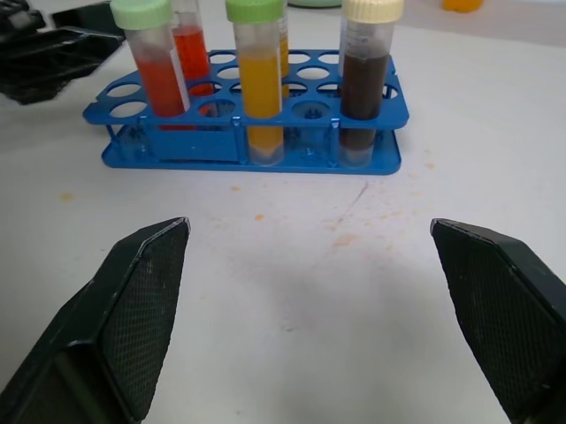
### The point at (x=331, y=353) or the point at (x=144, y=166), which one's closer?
point at (x=331, y=353)

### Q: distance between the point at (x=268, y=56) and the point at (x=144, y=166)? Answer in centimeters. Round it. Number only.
14

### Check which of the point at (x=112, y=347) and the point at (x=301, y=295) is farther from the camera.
point at (x=301, y=295)

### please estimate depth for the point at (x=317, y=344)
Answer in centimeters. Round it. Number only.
18

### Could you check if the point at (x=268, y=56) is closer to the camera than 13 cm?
No

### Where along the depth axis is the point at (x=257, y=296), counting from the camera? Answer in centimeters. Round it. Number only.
21

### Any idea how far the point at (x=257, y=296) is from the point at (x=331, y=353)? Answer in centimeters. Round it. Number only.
5

